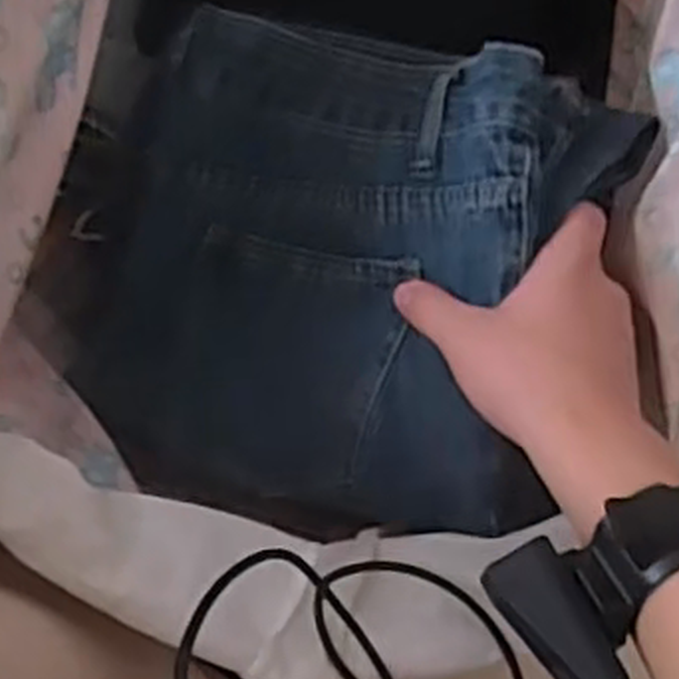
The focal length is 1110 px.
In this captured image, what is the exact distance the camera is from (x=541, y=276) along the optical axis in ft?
1.729

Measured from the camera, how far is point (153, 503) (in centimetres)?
53.7

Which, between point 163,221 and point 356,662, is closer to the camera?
point 356,662

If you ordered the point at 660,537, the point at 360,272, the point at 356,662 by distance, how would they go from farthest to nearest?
the point at 360,272 > the point at 356,662 > the point at 660,537

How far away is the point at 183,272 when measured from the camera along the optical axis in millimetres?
637

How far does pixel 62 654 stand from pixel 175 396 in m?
0.185

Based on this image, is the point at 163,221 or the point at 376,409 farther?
the point at 163,221

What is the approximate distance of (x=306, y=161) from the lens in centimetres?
62.0

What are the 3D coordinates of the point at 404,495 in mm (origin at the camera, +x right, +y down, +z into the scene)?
(32, 78, 550)

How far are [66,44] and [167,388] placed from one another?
19.0 centimetres

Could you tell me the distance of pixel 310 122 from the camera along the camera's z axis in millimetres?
622

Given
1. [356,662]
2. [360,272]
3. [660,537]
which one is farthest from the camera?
[360,272]

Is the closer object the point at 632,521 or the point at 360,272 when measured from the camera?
the point at 632,521

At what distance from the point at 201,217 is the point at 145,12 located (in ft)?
0.519

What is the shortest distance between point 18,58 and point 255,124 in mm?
139

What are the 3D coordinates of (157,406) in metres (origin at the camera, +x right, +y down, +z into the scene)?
(-0.104, 0.038, 0.637)

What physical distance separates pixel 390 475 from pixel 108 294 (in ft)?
0.688

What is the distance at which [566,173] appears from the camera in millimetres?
563

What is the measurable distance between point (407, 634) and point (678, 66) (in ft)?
1.065

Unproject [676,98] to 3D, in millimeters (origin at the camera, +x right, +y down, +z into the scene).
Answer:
(176, -125, 597)

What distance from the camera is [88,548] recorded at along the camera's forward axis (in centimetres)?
50.5

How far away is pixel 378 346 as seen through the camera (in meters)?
0.571

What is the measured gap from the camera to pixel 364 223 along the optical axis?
0.598 m
